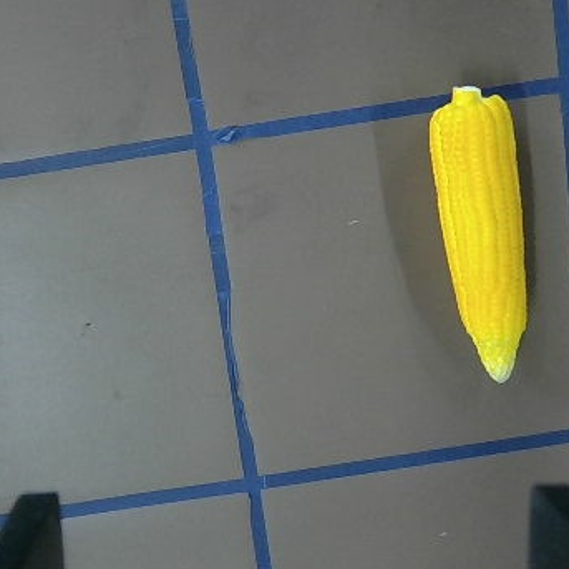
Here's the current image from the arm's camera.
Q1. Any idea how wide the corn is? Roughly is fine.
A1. 45 mm

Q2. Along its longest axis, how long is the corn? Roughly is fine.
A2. 185 mm

